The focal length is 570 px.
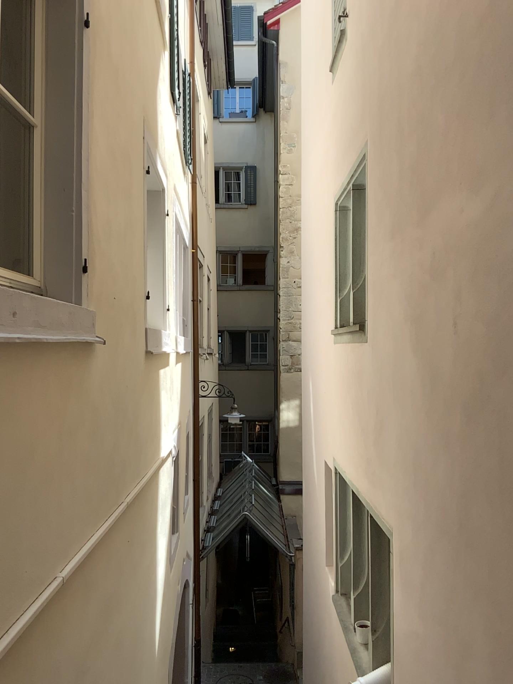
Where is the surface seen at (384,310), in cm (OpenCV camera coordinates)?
(81, -19, 363)

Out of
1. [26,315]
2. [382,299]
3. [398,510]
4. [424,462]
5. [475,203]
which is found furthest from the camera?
[382,299]

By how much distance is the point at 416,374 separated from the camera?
9.63 feet

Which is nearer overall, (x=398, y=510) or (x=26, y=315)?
(x=26, y=315)

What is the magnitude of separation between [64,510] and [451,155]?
7.12ft

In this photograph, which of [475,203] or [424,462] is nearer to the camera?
[475,203]

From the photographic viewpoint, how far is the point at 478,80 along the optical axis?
2.13 m

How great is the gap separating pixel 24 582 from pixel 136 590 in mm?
2101

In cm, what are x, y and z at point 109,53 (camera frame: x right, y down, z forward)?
(-77, -149, 295)

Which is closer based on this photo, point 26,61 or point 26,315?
point 26,315

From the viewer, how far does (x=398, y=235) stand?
3.27 metres

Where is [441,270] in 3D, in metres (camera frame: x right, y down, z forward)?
(0.83, -0.32, 2.57)

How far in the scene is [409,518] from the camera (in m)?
3.07

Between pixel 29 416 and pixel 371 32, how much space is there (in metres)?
3.38

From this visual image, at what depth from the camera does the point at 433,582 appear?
2641mm

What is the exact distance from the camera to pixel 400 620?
327 cm

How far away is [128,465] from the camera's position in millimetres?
3393

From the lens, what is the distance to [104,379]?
2873 mm

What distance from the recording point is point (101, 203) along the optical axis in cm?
286

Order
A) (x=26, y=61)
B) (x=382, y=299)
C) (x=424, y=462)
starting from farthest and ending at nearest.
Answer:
(x=382, y=299) → (x=424, y=462) → (x=26, y=61)

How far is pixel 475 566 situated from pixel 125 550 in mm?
2153

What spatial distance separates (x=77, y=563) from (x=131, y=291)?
1.55m

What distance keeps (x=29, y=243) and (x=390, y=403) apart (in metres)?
2.21
